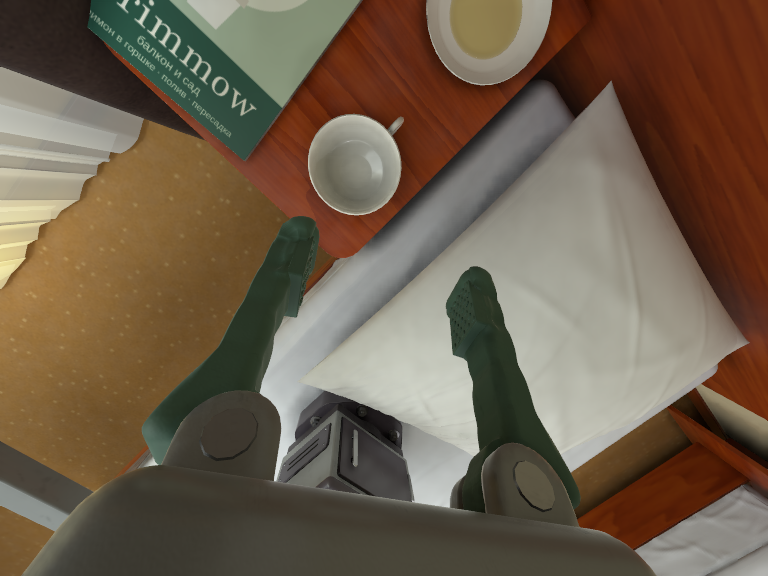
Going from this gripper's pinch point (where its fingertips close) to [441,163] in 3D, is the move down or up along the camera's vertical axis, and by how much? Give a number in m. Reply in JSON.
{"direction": "up", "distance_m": 0.170}

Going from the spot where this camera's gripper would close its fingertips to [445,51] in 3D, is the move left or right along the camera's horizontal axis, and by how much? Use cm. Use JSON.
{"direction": "right", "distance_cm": 7.4}

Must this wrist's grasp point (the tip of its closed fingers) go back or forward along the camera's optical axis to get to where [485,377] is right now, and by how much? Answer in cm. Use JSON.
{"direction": "back", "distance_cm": 4.2}

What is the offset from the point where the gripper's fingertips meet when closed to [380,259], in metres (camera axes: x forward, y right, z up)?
(0.365, -0.008, 0.043)

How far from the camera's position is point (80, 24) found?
300mm

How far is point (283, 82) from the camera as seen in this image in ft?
1.110

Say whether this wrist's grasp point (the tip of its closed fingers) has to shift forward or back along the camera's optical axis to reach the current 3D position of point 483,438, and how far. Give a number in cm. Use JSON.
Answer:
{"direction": "back", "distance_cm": 5.3}

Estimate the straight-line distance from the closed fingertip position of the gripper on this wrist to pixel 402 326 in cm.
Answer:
29.4

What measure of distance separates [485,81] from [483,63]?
0.079ft

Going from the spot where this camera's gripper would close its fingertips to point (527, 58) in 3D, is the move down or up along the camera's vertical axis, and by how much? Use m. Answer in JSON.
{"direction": "up", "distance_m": 0.281}

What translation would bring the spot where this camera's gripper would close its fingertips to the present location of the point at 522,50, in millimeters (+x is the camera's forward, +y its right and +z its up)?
(210, 174, 292)

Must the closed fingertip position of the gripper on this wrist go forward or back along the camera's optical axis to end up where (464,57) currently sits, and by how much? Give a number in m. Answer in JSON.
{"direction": "forward", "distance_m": 0.210}

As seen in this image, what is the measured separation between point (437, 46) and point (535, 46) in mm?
125

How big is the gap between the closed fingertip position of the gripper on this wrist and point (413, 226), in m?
0.369

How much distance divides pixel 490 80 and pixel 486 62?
0.024 m

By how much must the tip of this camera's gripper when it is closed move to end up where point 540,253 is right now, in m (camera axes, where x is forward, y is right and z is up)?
(0.233, 0.210, 0.038)

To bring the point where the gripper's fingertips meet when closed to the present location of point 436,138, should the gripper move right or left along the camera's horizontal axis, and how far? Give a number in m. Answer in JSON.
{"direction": "right", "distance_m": 0.071}

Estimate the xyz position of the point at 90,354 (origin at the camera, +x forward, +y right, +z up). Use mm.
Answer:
(998, -1078, -244)

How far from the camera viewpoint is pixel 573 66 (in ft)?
1.385

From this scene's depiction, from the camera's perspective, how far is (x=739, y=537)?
3.547ft
